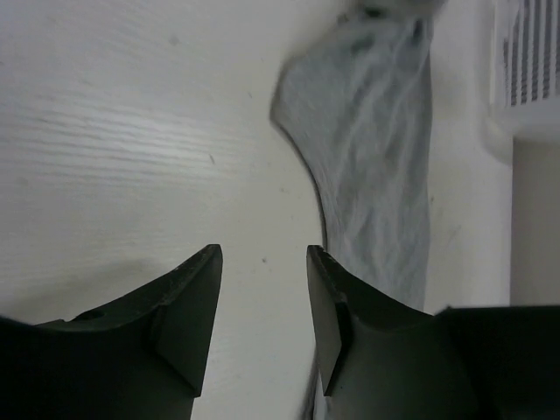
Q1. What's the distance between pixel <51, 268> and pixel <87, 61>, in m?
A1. roughly 0.092m

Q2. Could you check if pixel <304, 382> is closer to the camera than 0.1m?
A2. no

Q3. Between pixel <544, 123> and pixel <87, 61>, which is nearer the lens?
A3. pixel <87, 61>

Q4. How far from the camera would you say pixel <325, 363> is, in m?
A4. roughly 0.103m

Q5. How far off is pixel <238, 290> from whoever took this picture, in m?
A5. roughly 0.210m

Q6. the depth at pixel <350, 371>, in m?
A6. roughly 0.069m

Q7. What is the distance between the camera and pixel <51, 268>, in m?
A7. roughly 0.142m

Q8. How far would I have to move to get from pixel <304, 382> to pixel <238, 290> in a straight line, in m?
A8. roughly 0.099m

